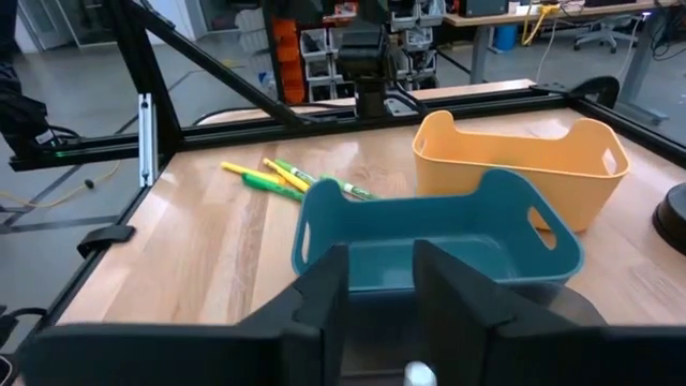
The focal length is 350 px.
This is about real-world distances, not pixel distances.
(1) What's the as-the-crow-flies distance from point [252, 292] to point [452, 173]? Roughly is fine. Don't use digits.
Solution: Twenty-three centimetres.
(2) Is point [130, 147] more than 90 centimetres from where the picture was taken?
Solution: No.
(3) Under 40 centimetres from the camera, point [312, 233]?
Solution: Yes.
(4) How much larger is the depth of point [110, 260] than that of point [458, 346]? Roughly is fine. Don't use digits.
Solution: Thirty-one centimetres.
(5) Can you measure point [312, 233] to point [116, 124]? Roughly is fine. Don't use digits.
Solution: Three hundred thirty-nine centimetres.
